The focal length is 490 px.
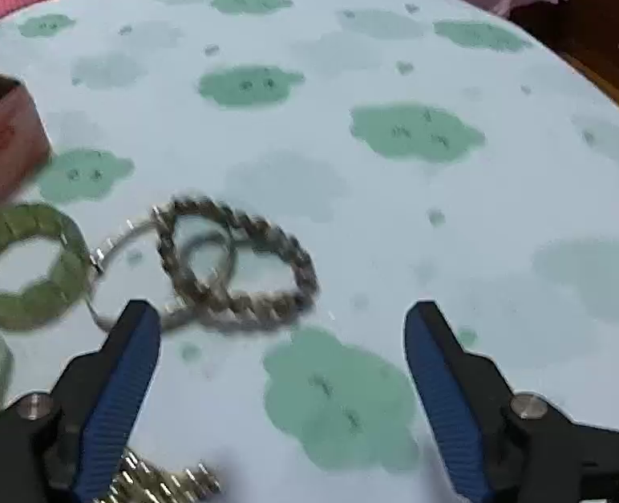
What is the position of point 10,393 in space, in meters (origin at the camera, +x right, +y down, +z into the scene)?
(-0.119, 0.062, 0.168)

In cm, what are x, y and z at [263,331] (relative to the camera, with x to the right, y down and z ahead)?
(-1.7, 3.1, 18.8)

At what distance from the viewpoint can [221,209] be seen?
207 millimetres

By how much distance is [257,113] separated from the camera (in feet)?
0.891

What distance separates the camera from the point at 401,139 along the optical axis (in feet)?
0.818

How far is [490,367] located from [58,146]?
0.886ft

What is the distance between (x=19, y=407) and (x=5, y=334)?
14.2cm

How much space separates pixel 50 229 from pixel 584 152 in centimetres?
27.8

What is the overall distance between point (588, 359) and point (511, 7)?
54.33 inches

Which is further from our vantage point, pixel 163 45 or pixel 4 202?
pixel 163 45

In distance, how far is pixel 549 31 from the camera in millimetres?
1405

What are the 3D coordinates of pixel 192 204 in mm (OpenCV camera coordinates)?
(-50, -20, 207)

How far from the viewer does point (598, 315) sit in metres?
0.171

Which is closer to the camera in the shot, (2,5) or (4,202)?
(4,202)

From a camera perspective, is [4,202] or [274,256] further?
[4,202]

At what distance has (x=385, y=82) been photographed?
28.0cm

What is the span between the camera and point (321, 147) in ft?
0.823

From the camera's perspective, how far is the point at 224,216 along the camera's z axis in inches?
8.18

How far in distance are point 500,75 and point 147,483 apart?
284mm

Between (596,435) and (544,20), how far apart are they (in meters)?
1.676

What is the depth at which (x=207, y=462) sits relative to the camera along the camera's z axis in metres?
0.153

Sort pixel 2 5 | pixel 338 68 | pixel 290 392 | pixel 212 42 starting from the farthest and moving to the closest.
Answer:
pixel 2 5 > pixel 212 42 > pixel 338 68 > pixel 290 392

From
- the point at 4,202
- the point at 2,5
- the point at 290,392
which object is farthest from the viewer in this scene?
the point at 2,5
